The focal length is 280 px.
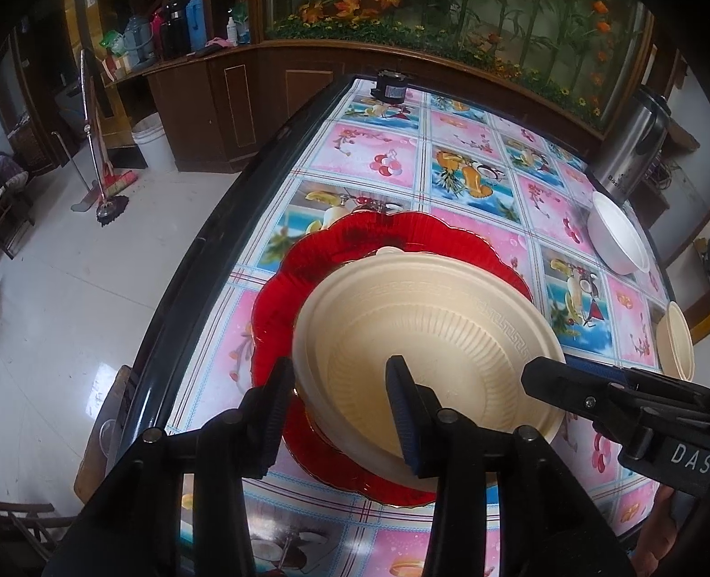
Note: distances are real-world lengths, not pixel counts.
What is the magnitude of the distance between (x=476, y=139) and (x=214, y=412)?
0.524m

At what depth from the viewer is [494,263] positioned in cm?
20.6

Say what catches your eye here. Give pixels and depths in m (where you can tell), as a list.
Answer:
- white bowl (618, 239)
- cream plastic plate (439, 329): 0.169 m
- cream bowl (677, 340)
- steel kettle (634, 148)

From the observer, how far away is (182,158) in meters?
1.305

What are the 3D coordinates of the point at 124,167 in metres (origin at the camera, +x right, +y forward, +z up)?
(-1.706, 1.407, 0.925)

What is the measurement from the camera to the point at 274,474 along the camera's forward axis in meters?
0.146

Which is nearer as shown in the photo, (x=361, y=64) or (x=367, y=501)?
(x=367, y=501)

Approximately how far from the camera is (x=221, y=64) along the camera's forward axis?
85.3 cm

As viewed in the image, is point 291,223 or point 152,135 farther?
point 152,135

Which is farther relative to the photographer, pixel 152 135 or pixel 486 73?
pixel 152 135

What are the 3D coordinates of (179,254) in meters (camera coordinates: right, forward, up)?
(-0.798, 1.089, 0.158)

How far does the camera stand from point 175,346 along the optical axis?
0.607ft

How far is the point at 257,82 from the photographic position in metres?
1.034

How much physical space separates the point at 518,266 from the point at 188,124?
1595 millimetres

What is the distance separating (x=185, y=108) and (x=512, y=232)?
5.024ft

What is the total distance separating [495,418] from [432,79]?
1.291m

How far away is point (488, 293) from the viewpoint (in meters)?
0.156

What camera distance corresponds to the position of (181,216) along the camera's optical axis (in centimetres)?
120.3
